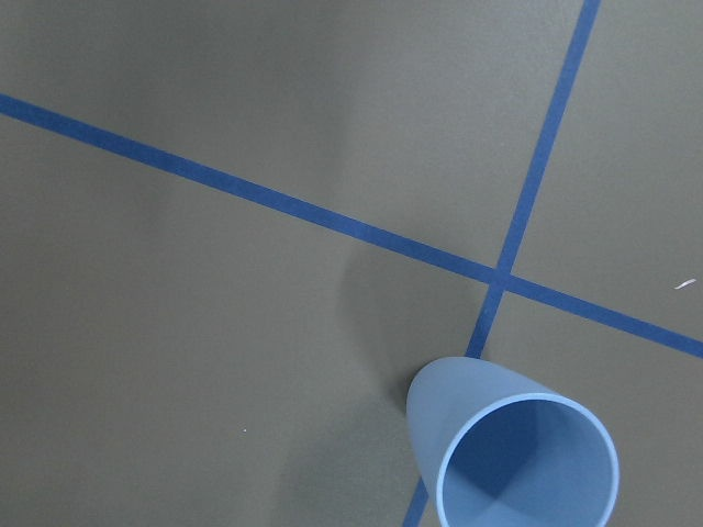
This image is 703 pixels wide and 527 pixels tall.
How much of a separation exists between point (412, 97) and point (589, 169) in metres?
0.118

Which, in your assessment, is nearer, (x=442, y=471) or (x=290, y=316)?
(x=442, y=471)

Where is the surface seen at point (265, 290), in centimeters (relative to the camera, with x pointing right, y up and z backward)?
(-5.0, -1.4, -29.4)

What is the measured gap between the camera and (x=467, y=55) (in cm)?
29.6

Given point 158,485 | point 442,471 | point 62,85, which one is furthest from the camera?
point 158,485

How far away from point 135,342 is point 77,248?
60mm

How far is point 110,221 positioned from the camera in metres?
0.280

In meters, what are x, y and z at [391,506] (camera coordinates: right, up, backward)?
(0.024, -0.148, -0.315)

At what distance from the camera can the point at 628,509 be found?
33.7 centimetres

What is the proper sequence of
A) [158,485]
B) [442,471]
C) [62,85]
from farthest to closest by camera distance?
[158,485]
[62,85]
[442,471]

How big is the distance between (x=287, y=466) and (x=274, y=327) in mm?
84

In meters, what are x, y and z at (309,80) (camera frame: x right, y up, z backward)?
(-0.024, 0.104, -0.286)

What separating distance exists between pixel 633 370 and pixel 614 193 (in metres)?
0.114

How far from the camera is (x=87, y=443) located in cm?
28.8

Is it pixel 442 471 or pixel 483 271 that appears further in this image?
pixel 483 271

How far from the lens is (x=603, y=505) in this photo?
0.711ft

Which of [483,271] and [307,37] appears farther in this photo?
[483,271]

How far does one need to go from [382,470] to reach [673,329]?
8.18 inches

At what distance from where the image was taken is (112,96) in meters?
0.274

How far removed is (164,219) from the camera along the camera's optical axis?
0.283 meters

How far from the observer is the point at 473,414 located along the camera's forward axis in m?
0.206

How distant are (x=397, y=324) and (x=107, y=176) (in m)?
0.183

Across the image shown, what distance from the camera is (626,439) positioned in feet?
1.090
